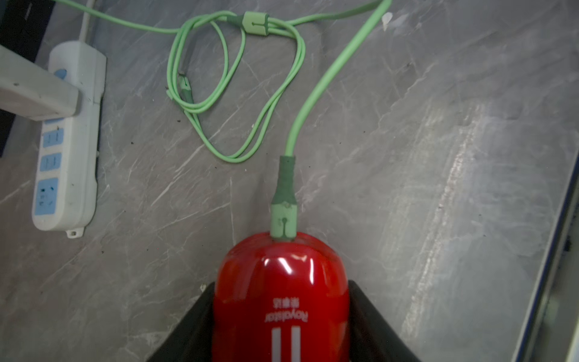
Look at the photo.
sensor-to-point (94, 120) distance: 22 cm
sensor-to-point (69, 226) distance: 21 cm
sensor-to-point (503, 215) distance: 12 cm
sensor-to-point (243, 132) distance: 18 cm
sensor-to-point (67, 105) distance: 20 cm
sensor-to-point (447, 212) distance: 13 cm
